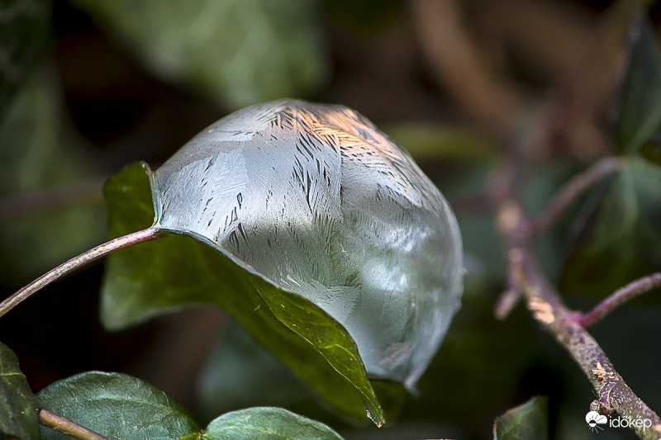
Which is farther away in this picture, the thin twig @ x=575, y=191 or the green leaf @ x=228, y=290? The more distant is the thin twig.
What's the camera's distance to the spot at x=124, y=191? About 13.1 cm.
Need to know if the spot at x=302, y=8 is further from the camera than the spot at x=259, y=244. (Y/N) Y.
